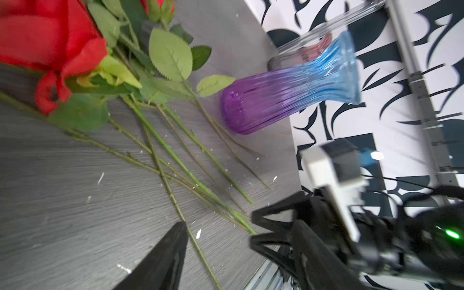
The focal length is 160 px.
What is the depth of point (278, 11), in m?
0.653
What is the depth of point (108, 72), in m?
0.139
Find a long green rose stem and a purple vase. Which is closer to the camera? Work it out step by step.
Long green rose stem: pixel (128, 101), depth ≈ 17.0 cm
Purple vase: pixel (263, 98), depth ≈ 28.5 cm
Depths: 17.0 < 28.5
Closer: long green rose stem
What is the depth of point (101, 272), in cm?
13.9
